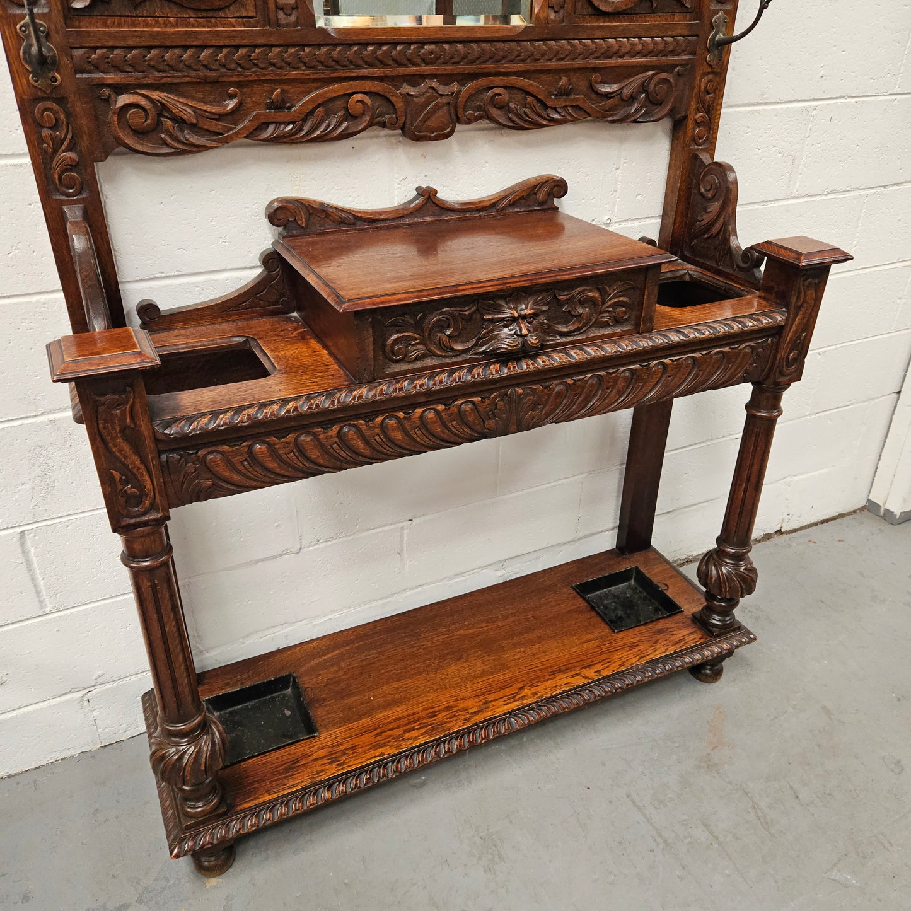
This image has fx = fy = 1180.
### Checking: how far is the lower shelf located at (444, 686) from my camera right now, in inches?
76.1 in

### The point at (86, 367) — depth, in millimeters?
1322 mm

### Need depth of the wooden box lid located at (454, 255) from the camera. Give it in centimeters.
161.2 cm

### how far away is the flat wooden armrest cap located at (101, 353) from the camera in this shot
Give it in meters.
1.343 m

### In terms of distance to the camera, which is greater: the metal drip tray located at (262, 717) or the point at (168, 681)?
the metal drip tray located at (262, 717)

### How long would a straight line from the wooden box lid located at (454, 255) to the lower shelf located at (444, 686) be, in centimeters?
72.4 cm

